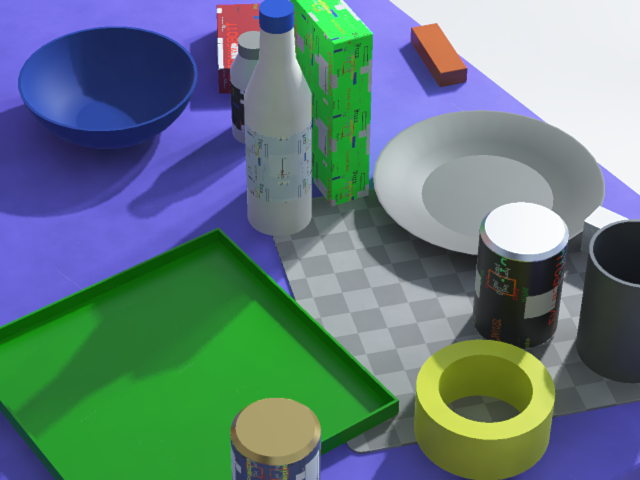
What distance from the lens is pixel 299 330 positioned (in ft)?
4.950

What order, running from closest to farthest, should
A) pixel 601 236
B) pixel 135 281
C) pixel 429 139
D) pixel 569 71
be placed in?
pixel 601 236, pixel 135 281, pixel 429 139, pixel 569 71

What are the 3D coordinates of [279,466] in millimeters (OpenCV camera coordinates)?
(-29, 162, 1244)

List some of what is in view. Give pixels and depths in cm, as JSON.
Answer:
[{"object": "plate", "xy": [483, 174], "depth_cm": 167.1}, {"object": "can", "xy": [519, 274], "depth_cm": 143.4}]

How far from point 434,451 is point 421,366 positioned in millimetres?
110

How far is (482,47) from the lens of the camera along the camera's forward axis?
3446mm

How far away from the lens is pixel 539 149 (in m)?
1.688

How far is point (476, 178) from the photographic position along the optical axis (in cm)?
166.6

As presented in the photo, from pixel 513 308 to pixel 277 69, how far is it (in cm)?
28.8

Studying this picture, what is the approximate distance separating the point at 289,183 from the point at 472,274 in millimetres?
184

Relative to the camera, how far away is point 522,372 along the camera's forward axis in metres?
1.413

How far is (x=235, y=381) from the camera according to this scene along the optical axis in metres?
1.462

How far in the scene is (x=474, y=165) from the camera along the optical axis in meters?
1.681

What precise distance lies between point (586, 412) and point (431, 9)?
2.190m

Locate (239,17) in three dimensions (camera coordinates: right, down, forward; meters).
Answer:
(-0.085, -0.234, 1.827)

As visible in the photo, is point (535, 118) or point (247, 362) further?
point (535, 118)

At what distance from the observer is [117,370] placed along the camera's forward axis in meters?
1.471

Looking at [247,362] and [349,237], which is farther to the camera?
[349,237]
